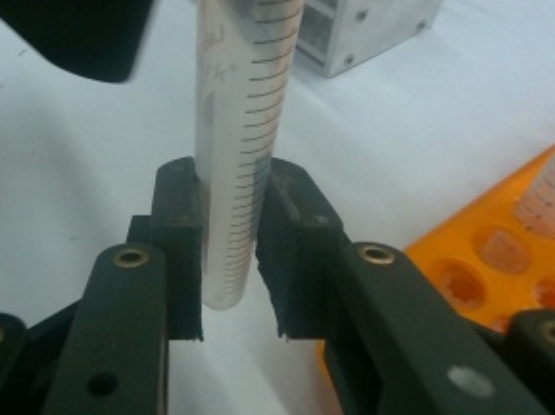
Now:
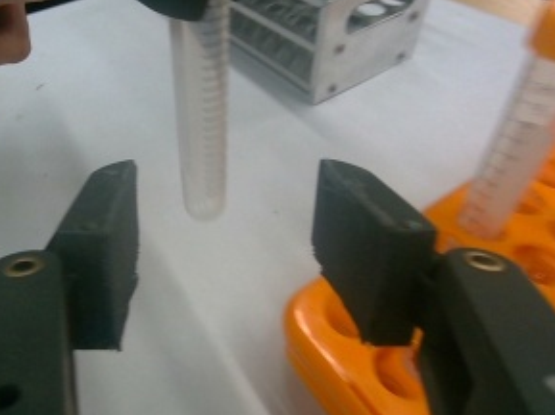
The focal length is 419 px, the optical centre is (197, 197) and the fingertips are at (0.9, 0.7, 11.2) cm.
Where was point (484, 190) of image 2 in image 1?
[554, 181]
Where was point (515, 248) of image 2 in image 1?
out of view
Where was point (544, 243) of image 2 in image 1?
out of view
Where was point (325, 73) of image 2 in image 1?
[344, 43]
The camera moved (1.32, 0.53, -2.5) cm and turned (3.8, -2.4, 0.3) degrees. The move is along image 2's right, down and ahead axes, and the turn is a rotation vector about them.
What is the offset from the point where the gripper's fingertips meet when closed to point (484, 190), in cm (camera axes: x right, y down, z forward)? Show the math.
In image 1: (554, 181)
Lens distortion: small
Without the rotation = (554, 181) rotated by (-3.8, 2.4, -0.3) degrees = (585, 207)
Disparity in x = 585 − 484 = 101 px
Pixels from centre = 585 − 197 = 388 px
Depth = (focal length × move right − pixels from centre × move ahead) ÷ disparity = (419 × 1.32 − 388 × (-2.5)) ÷ 101 = (553.08 − (-970)) ÷ 101 = 1523.08 ÷ 101 = 15.1 cm
Right of the camera = (x − centre x) × depth ÷ focal length = (484 − 197) × 15.1 ÷ 419 = 10.3 cm
Down from the camera = (y − centre y) × depth ÷ focal length = (190 − 197) × 15.1 ÷ 419 = -0.3 cm
Offset = (right, down, depth) − fingertips = (10.3, -0.3, 15.1) − (0.9, 0.7, 11.2) = (9.4, -1.0, 3.9) cm
Is that point where the fingertips would close? no
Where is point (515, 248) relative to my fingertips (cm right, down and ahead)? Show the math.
In image 1: out of view, so can't triangulate
Depth by eye ≈ 15.3 cm
Right of the camera ≈ 11.8 cm
Down from the camera ≈ 1.9 cm
Offset = (right, down, depth) − fingertips = (11.8, 1.9, 15.3) − (0.9, 0.7, 11.2) = (10.9, 1.2, 4.1) cm
Is that point where the fingertips would close? no
